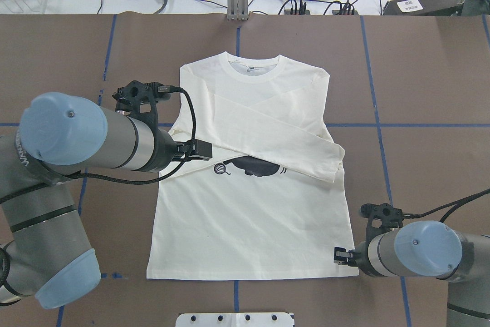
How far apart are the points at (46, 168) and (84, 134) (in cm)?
7.5
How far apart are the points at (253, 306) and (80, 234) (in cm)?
47.0
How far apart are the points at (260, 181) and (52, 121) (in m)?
0.570
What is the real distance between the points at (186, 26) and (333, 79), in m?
0.498
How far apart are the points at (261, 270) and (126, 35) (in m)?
0.814
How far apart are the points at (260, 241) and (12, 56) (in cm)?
93.9
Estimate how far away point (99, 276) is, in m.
0.414
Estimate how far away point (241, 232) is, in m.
0.790
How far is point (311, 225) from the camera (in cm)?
79.7
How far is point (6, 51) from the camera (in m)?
0.979
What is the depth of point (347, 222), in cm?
79.7
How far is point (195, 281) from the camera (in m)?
0.750
